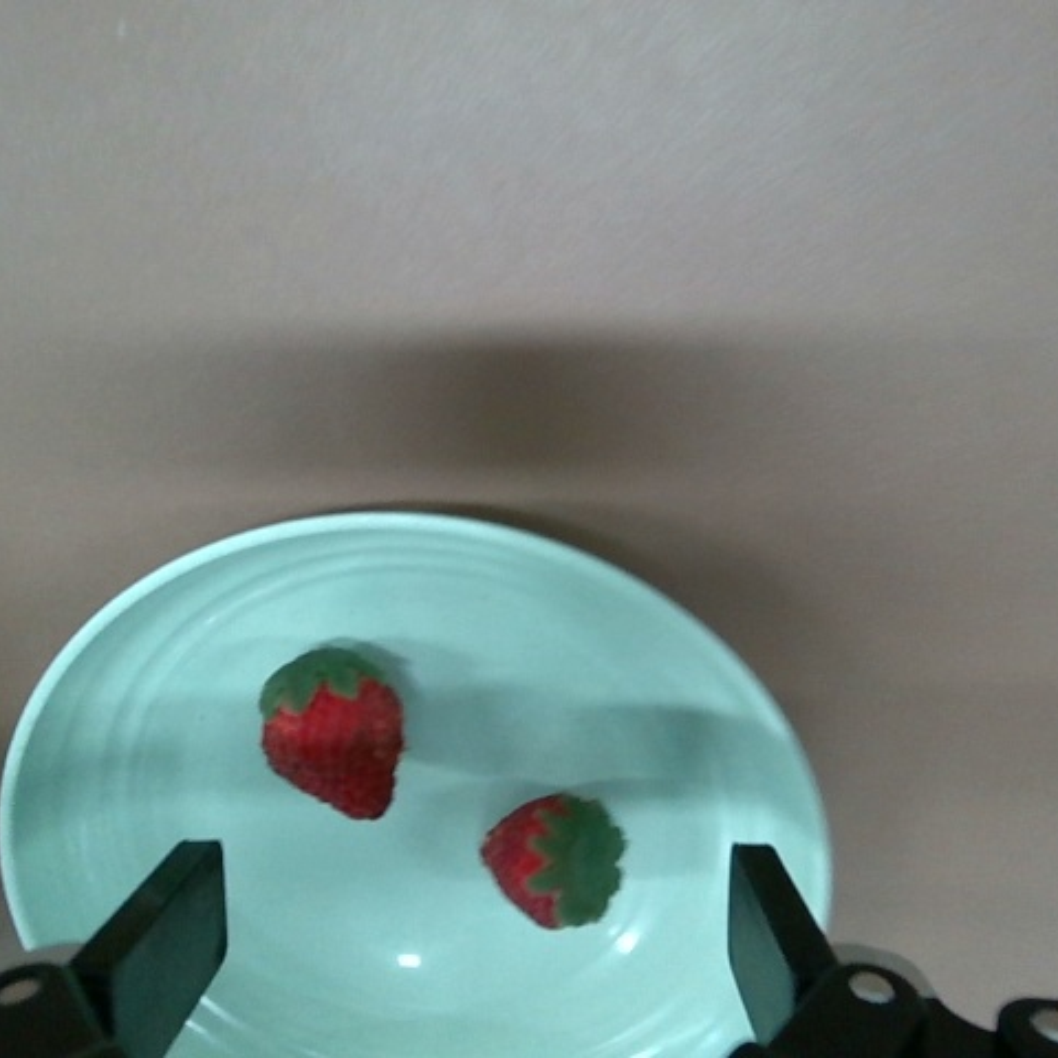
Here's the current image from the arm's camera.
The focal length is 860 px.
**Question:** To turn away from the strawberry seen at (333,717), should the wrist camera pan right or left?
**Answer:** Right.

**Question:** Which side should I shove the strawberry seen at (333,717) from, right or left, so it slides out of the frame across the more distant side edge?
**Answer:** Left.

